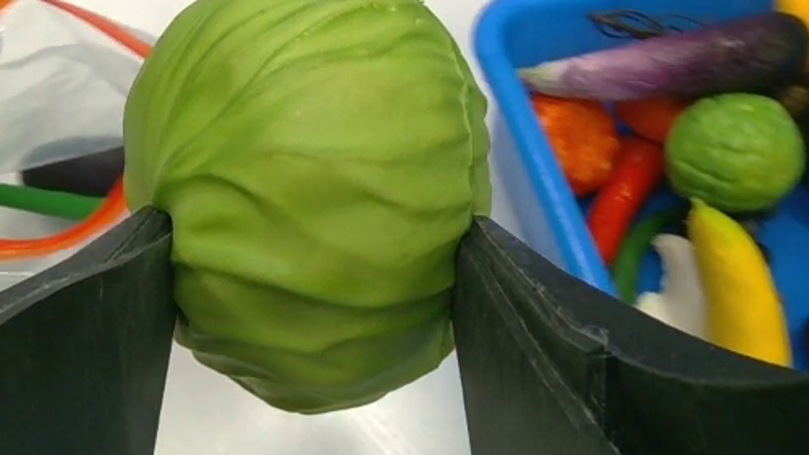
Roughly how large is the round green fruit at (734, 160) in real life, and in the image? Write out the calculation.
Physical size ≈ 6.8 cm
Opposite edges: (734, 94), (734, 212)
Size in pixels = 212 - 94 = 118 px
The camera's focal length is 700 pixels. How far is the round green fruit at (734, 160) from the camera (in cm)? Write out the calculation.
Depth = focal length · physical size / size in pixels = 700 · 6.8 / 118 = 40.3 cm
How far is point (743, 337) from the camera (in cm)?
38.2
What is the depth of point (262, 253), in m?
0.120
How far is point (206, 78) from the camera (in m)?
0.130
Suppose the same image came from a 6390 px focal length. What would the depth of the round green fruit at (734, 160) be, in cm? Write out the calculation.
Depth = focal length · physical size / size in pixels = 6390 · 6.8 / 118 = 368.2 cm
